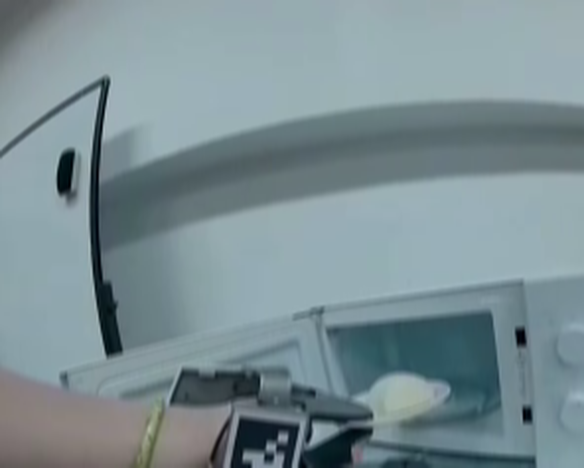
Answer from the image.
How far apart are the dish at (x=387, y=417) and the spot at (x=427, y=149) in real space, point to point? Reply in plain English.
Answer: Close to 82.6 centimetres.
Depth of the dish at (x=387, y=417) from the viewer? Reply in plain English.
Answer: I'd say 27.8 centimetres.
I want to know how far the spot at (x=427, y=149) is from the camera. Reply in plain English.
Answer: Estimated at 87.3 centimetres.
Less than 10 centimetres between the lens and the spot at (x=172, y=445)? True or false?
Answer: False.
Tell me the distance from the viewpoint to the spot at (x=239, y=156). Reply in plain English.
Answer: 97.5 centimetres, roughly.
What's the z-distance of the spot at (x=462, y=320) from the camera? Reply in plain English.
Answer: Approximately 36.9 centimetres.
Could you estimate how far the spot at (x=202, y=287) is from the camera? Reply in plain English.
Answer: It's roughly 96.1 centimetres from the lens.
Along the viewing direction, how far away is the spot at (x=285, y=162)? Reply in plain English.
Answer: The depth is 97.1 centimetres.
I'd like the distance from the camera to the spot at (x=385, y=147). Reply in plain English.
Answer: It's about 90.6 centimetres away.
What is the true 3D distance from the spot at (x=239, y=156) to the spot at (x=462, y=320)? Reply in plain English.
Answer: ~81.2 centimetres
